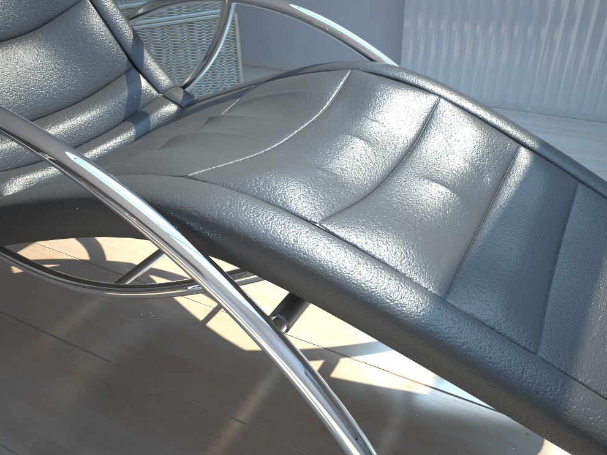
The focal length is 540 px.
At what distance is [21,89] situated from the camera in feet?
4.01

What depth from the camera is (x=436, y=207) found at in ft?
2.73

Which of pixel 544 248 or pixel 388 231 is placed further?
pixel 544 248

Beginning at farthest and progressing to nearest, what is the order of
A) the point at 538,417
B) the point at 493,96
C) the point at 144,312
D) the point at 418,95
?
the point at 493,96 → the point at 144,312 → the point at 418,95 → the point at 538,417

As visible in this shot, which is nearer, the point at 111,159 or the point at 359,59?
the point at 111,159

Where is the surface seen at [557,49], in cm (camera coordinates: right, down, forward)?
(104, -73, 222)

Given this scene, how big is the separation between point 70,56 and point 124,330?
0.68 meters

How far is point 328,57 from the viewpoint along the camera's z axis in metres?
2.87

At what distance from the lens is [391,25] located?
8.63ft

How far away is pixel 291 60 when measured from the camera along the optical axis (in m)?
2.99

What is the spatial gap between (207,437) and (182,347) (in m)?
0.26

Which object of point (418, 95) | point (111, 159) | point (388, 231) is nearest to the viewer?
point (388, 231)

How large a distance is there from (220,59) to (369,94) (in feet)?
4.94

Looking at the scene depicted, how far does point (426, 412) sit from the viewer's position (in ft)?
3.49

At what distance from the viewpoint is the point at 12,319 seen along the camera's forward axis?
1.33m

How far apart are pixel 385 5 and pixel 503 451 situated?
2181 mm

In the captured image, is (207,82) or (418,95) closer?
(418,95)

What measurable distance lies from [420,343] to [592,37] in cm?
204

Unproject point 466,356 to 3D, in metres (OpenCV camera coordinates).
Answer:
(0.18, 0.14, 0.61)

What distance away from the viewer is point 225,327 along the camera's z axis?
50.5 inches

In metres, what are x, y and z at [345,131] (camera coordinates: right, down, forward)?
(0.07, -0.17, 0.94)

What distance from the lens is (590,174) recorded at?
3.39 ft

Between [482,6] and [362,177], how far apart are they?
1.79m
